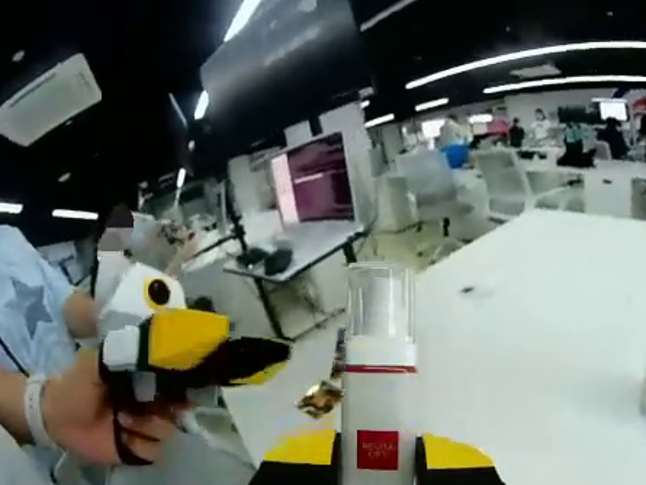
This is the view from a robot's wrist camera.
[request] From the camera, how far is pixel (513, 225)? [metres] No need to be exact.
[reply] The depth is 0.85 metres.
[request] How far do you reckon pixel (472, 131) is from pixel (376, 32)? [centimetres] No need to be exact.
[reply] My estimate is 259 centimetres.
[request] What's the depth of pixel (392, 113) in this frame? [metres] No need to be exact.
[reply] I'd say 5.03 metres.
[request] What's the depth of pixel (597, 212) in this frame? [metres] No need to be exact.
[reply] The depth is 1.56 metres.
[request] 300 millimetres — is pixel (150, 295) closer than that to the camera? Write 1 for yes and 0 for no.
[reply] 1
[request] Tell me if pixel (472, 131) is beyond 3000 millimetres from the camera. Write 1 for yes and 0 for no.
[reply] 1
